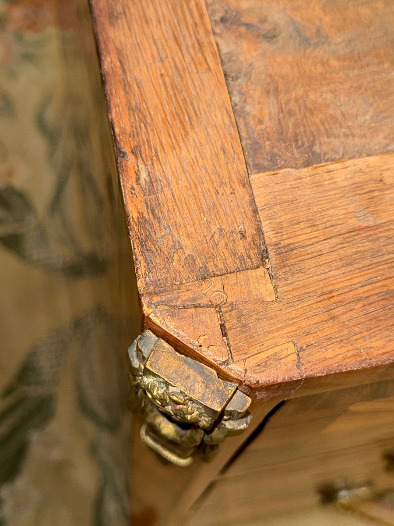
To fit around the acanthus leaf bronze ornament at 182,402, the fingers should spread 50 mm.
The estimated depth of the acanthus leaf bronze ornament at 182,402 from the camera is 306 mm.
